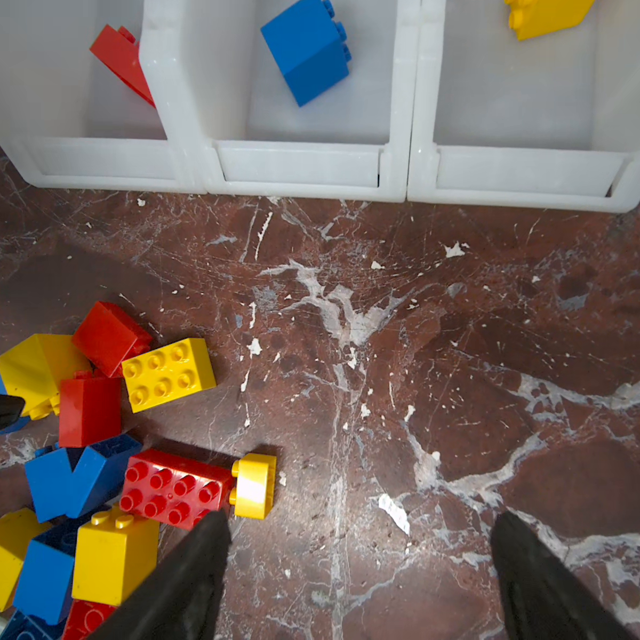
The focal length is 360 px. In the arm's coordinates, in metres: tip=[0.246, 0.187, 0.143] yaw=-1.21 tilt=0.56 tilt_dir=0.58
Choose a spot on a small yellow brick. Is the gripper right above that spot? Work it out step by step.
Small yellow brick: at (117, 541)
Going straight down, the gripper lands at: (381, 423)
Offset right in the image ≈ -0.153 m
Offset up in the image ≈ -0.061 m
Image right, in the arm's axes = (cos(yaw), sin(yaw)) = (cos(-1.21), sin(-1.21)) = (0.353, -0.936)
Image up, in the arm's axes = (-sin(yaw), cos(yaw)) = (0.936, 0.353)
Move = offset right × image right + offset up × image up = -0.153 × (0.353, -0.936) + (-0.061) × (0.936, 0.353) = (-0.111, 0.122) m
Target = tip + move = (0.246, 0.187) + (-0.111, 0.122) = (0.135, 0.309) m
Distance to move = √((-0.111)² + 0.122²) = 0.165 m
Lined up (within 0.02 m)? 0.165 ≥ 0.02, so no
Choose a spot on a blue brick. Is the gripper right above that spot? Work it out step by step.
Blue brick: at (302, 34)
Going straight down, the gripper lands at: (381, 423)
Offset right in the image ≈ -0.040 m
Offset up in the image ≈ 0.214 m
Image right, in the arm's axes = (cos(yaw), sin(yaw)) = (cos(-1.21), sin(-1.21)) = (0.353, -0.936)
Image up, in the arm's axes = (-sin(yaw), cos(yaw)) = (0.936, 0.353)
Move = offset right × image right + offset up × image up = -0.040 × (0.353, -0.936) + 0.214 × (0.936, 0.353) = (0.186, 0.113) m
Target = tip + move = (0.246, 0.187) + (0.186, 0.113) = (0.432, 0.300) m
Distance to move = √(0.186² + 0.113²) = 0.218 m
Lined up (within 0.02 m)? 0.218 ≥ 0.02, so no
